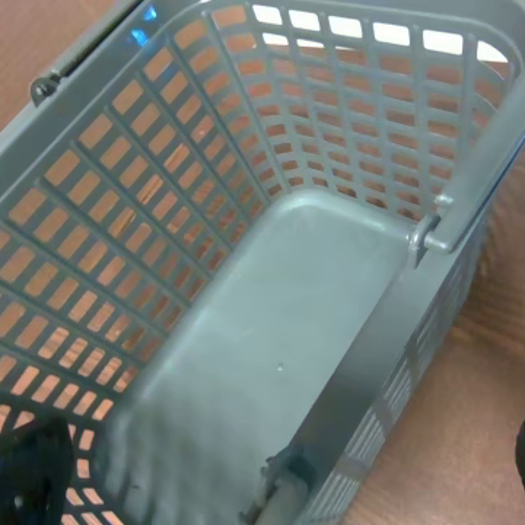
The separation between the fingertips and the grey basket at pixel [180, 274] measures 39.1 cm.
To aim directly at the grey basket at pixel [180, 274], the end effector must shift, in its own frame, down.
